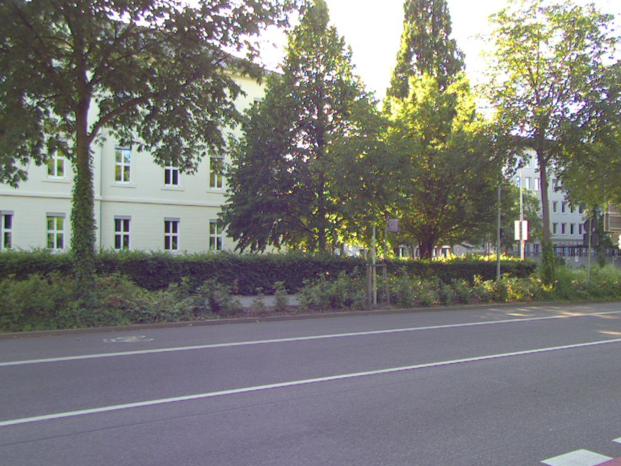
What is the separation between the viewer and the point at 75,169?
12.2 m

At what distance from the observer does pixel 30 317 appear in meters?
11.1

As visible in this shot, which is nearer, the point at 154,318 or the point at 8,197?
the point at 154,318

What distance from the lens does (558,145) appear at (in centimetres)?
1990

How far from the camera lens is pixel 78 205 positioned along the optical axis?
12235 millimetres

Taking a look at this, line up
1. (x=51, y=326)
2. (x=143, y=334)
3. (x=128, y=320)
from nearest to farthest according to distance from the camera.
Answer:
(x=143, y=334)
(x=51, y=326)
(x=128, y=320)

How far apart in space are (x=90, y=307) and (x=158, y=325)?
1.63 metres

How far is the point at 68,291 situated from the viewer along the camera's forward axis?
12254 mm

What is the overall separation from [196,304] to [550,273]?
14.2m

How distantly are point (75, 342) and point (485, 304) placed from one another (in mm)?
12739

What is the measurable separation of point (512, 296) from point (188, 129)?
13010 millimetres

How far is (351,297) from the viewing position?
1621cm

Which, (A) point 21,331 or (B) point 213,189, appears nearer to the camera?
(A) point 21,331

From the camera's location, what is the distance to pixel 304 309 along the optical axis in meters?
14.6

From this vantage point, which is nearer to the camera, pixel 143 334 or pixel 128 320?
pixel 143 334

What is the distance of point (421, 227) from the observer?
105 feet

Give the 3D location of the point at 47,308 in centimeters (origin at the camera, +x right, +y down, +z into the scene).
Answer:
(-560, 152, 1148)

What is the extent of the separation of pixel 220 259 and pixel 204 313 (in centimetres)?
659

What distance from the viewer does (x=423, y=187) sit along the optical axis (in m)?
28.1

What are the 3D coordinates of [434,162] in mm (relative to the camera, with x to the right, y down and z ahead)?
(5335, -2892, 24367)

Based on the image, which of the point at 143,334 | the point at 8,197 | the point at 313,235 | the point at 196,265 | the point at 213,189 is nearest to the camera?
the point at 143,334

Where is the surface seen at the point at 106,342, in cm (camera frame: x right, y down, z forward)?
(-352, 180, 937)

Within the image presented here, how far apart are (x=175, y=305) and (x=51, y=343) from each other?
4110 mm
